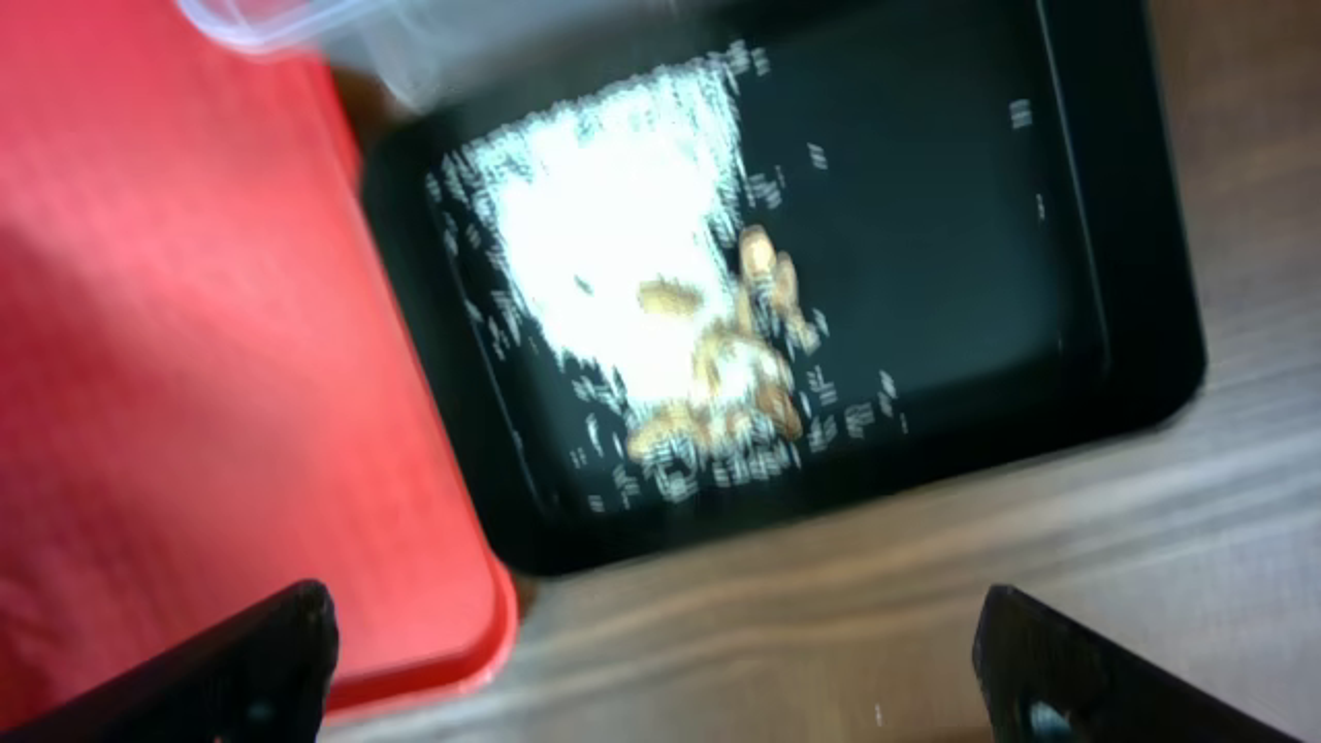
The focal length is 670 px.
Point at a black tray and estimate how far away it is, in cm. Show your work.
Location: (979, 236)
Edges: (420, 351), (1169, 159)
Size in pixels = √((1169 − 420)² + (351 − 159)²) = 773 px
True size ≈ 26.9 cm
Depth = focal length × true size ÷ size in pixels = 670 × 26.9 ÷ 773 = 23.3 cm
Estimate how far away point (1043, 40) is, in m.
0.24
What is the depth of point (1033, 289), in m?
0.26
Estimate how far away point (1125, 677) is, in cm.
6.7
